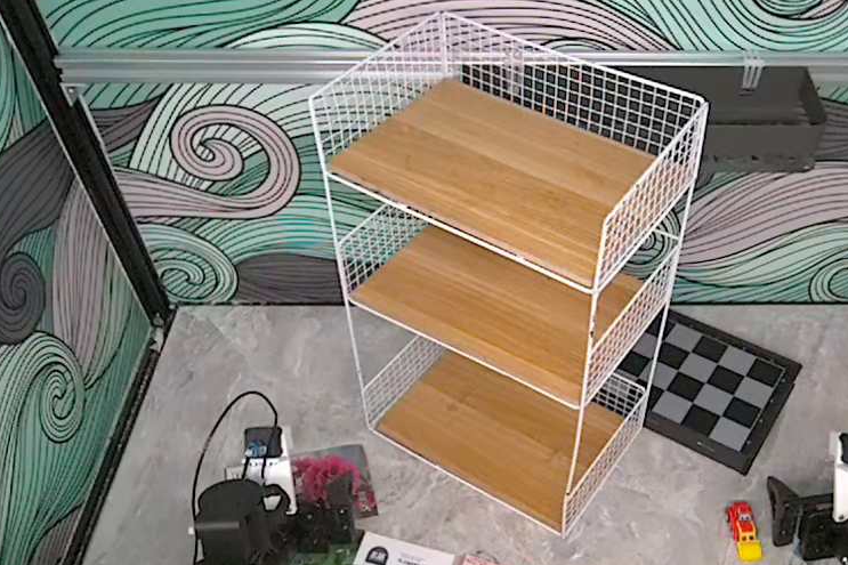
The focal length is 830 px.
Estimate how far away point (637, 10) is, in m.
0.941
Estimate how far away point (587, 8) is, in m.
0.936
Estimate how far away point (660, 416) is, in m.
1.069
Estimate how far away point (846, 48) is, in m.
0.978
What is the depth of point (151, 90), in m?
1.016
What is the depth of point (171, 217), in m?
1.165
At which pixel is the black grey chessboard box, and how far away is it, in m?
(719, 397), 1.094 m
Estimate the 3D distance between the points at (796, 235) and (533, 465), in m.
0.517
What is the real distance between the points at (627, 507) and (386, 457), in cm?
31.6
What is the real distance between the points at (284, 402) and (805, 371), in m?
0.715
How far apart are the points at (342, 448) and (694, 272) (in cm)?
57.7
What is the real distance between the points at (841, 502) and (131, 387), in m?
0.967
